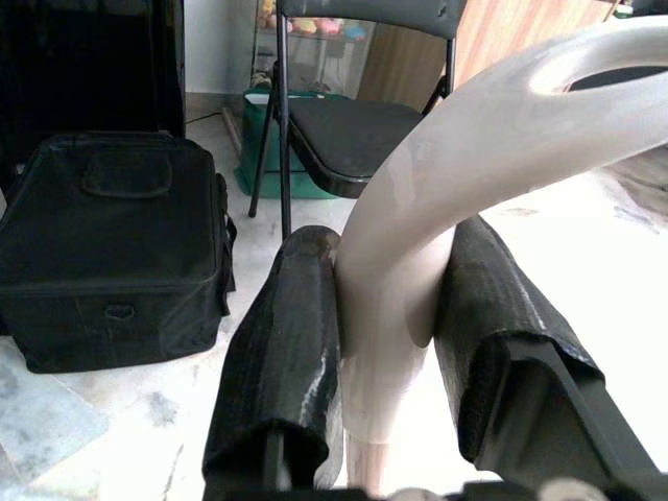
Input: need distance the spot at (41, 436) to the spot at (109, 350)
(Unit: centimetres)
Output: 17.0 centimetres
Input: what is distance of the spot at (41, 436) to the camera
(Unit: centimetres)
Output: 72.0 centimetres
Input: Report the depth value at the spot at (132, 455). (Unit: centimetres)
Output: 72.3 centimetres
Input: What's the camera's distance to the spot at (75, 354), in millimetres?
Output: 778 millimetres
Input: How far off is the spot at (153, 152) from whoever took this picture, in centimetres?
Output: 100.6 centimetres
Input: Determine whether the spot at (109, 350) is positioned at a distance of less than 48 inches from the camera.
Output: yes
